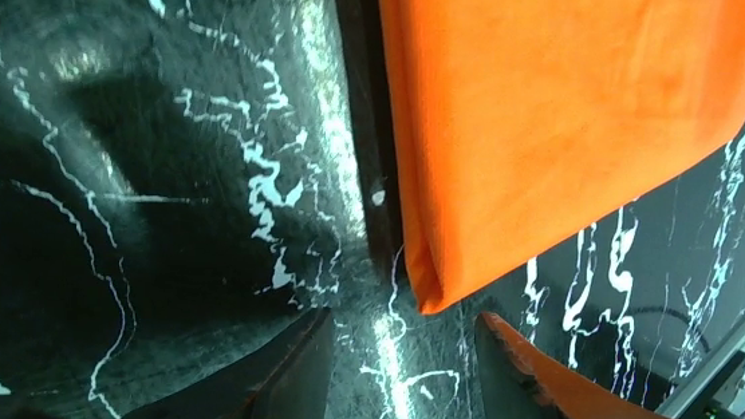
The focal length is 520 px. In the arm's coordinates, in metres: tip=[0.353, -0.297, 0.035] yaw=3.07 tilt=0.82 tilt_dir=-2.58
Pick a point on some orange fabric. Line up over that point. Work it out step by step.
Orange fabric: pixel (571, 67)
Spot straight below the gripper: (357, 297)
Offset right in the picture ≈ 0.070 m
Offset up in the picture ≈ 0.067 m
Picture right, in the arm's axes = (cos(yaw), sin(yaw)) = (cos(3.07), sin(3.07)) = (-0.997, 0.072)
Picture up, in the arm's axes = (-sin(yaw), cos(yaw)) = (-0.072, -0.997)
Move = offset right × picture right + offset up × picture up = 0.070 × (-0.997, 0.072) + 0.067 × (-0.072, -0.997) = (-0.075, -0.062) m
Target = tip + move = (0.353, -0.297) + (-0.075, -0.062) = (0.278, -0.359) m
Distance to move = √((-0.075)² + (-0.062)²) = 0.097 m
Lined up before the move (within 0.02 m)? 0.097 ≥ 0.02, so no
